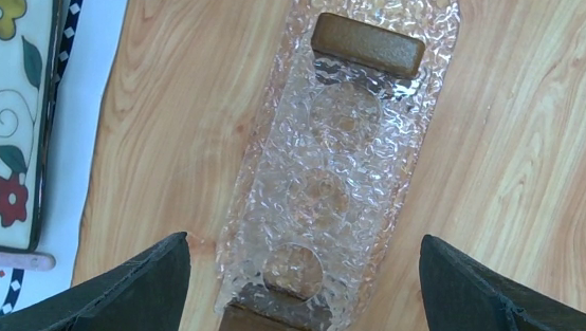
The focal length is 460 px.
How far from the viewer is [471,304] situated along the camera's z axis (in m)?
0.100

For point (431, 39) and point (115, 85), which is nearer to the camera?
point (431, 39)

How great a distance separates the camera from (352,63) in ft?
0.838

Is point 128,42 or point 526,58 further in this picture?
point 128,42

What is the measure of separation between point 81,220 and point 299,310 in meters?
0.197

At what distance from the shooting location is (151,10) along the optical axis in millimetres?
349

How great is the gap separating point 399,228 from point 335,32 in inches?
5.75

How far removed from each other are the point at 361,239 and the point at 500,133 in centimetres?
13.5

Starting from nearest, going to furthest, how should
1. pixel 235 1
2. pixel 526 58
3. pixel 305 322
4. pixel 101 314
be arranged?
1. pixel 101 314
2. pixel 305 322
3. pixel 526 58
4. pixel 235 1

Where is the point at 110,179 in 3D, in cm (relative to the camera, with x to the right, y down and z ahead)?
(-13.9, 1.1, 35.2)

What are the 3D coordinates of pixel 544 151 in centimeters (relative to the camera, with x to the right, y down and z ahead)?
(17.1, -0.9, 30.5)

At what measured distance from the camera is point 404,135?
0.253 m

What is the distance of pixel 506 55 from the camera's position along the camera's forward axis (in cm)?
31.0

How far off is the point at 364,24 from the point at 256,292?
0.159 metres

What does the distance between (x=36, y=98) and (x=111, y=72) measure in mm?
55

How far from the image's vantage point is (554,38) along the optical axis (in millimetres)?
306

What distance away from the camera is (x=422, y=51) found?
0.241 meters

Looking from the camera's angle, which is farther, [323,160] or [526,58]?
[526,58]

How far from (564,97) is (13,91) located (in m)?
0.394

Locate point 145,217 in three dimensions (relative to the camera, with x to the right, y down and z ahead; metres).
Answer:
(-0.111, 0.039, 0.347)

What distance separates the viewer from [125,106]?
35.1 centimetres

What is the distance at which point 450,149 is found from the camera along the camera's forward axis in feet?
1.033

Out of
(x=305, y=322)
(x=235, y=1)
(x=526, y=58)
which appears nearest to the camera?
(x=305, y=322)
